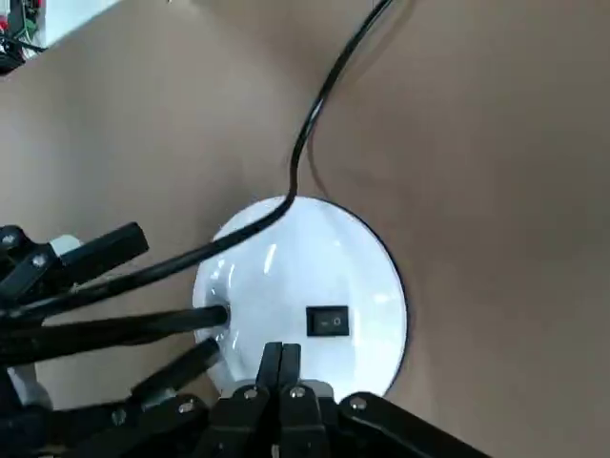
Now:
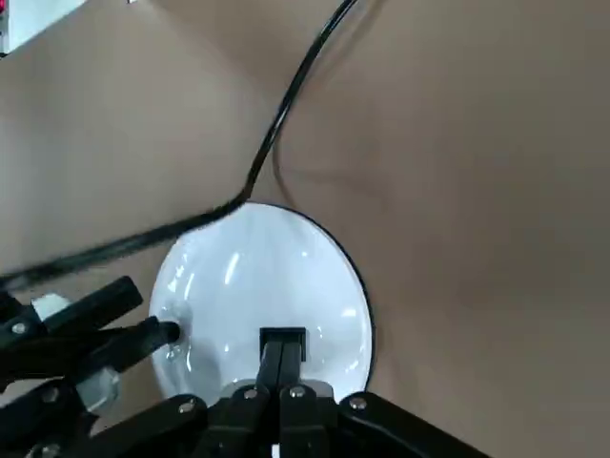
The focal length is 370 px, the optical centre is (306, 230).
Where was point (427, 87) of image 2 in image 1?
[460, 85]
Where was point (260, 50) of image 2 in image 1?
[295, 49]
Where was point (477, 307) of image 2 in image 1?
[508, 292]
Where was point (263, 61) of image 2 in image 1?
[298, 60]
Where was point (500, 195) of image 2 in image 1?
[531, 187]
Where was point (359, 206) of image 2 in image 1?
[394, 198]
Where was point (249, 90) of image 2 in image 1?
[284, 87]
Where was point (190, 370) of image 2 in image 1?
[232, 353]
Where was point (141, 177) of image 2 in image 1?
[178, 172]
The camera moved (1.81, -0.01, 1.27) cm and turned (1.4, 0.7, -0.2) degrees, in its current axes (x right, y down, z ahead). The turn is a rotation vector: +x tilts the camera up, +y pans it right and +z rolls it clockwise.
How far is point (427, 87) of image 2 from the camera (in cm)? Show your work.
Match in image 1: (460, 85)
Lens distortion: small
Without the rotation = (460, 85) rotated by (-1.4, -0.7, 0.2) degrees = (454, 97)
Disparity in x = 454 - 427 = 27 px
Pixels from centre = 454 - 306 = 148 px
Depth = (focal length × move right - pixels from centre × move ahead) / disparity = (370 × 1.81 - 148 × 1.27) / 27 = (669.7 - 187.96) / 27 = 481.74 / 27 = 17.8 cm
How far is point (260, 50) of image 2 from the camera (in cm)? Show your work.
Match in image 1: (295, 49)
Lens distortion: small
Without the rotation = (295, 49) rotated by (-1.4, -0.7, 0.2) degrees = (291, 60)
Disparity in x = 291 - 260 = 31 px
Pixels from centre = 291 - 306 = -15 px
Depth = (focal length × move right - pixels from centre × move ahead) / disparity = (370 × 1.81 - (-15) × 1.27) / 31 = (669.7 - (-19.05)) / 31 = 688.75 / 31 = 22.2 cm
